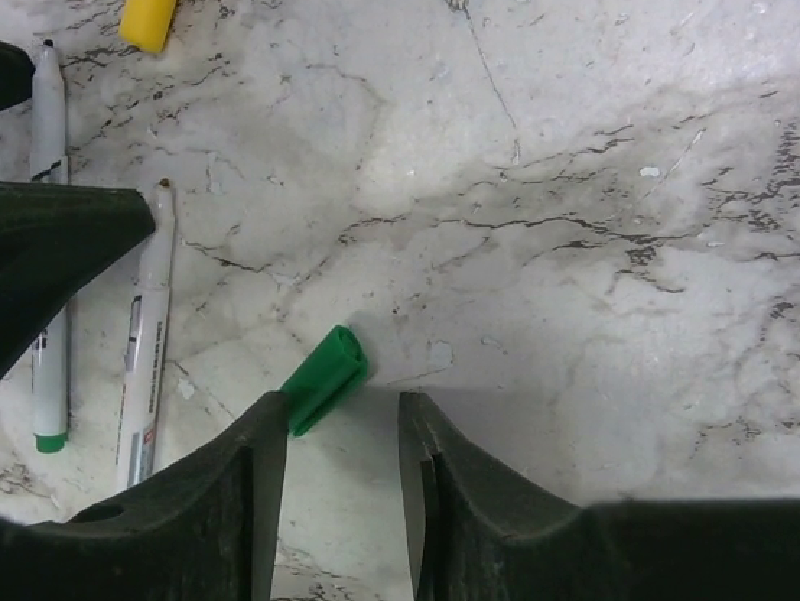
<question>For someone standing behind the camera and facing the same way, is the green cap at pixel x=335, y=367 to their right or left of the pen at pixel x=150, y=301?</question>
<answer>right</answer>
<question>If we keep only the pixel columns to the right of the pen at pixel x=150, y=301's center, is the green cap at pixel x=335, y=367's center kept?</question>
<answer>yes</answer>
<question>Suppose someone pokes the yellow cap at pixel x=140, y=12 so it slides left in the picture; does it go toward the centre or away from the centre of the frame?</question>
<answer>away from the centre</answer>
<question>If this photo were flipped upside down, would the yellow cap at pixel x=140, y=12 appear above the pen at pixel x=150, y=301?</question>
<answer>no</answer>
